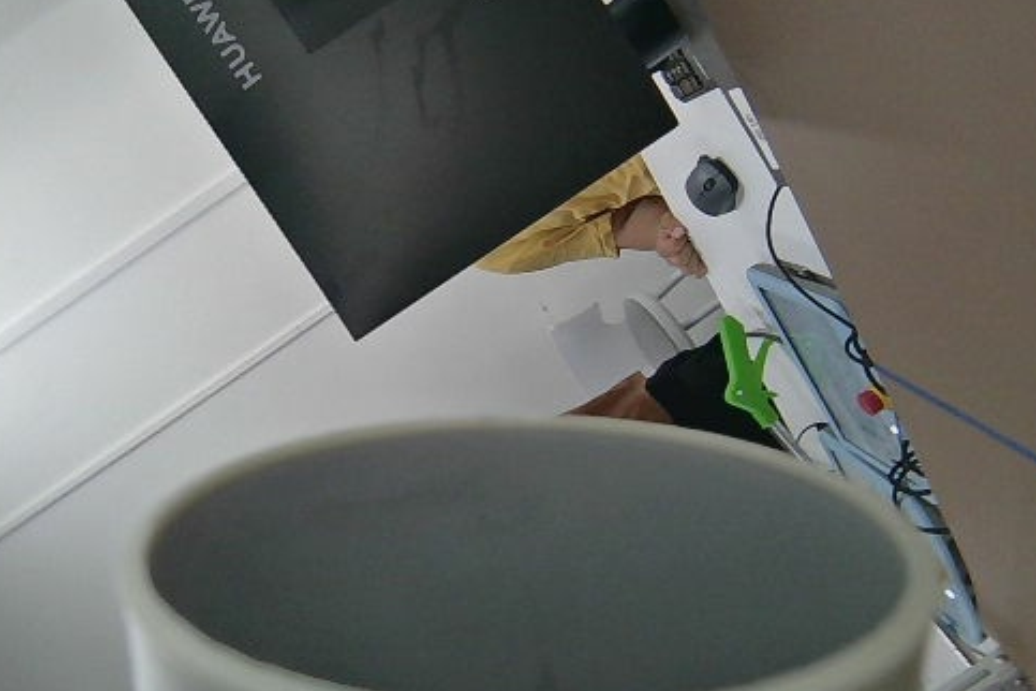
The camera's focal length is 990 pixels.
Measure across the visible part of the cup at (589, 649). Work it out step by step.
Actual span ≈ 6.8 cm
Edges: (131, 649), (921, 649)
Span in the image = 921 − 131 = 790 px
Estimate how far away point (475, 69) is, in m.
0.790
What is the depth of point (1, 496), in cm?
275.4
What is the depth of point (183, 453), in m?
2.803
